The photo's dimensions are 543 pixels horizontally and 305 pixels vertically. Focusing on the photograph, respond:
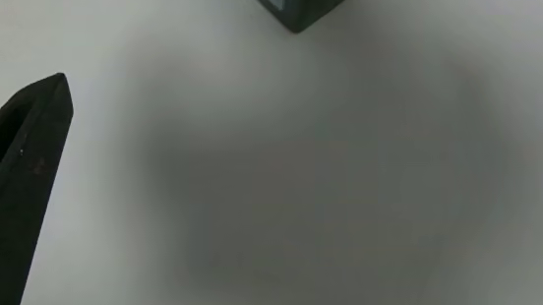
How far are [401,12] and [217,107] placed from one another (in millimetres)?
78

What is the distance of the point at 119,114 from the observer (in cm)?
21.9

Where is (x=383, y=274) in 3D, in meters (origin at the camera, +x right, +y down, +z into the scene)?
(0.037, 0.040, 0.215)

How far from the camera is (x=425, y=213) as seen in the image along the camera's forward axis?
0.22 metres

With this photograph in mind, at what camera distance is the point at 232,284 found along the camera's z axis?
8.27 inches

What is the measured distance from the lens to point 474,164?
0.23 metres

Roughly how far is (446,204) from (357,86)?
5.1 centimetres

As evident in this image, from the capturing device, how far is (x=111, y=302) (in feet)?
0.67

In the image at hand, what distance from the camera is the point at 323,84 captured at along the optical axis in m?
0.23

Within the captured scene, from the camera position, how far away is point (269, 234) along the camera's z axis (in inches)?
8.46

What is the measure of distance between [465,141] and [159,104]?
4.28 inches

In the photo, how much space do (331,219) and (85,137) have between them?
88 millimetres

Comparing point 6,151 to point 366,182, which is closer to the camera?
point 6,151

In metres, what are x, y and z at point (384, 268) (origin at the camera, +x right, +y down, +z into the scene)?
(0.037, 0.038, 0.216)

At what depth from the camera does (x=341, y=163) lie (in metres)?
0.22

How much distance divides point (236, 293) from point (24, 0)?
12.7 centimetres

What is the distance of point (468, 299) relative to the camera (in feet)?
0.71

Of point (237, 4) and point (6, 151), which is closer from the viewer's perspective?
point (6, 151)

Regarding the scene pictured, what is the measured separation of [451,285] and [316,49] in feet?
0.31

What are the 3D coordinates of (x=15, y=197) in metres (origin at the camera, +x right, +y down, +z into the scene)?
(-0.040, 0.007, 0.099)
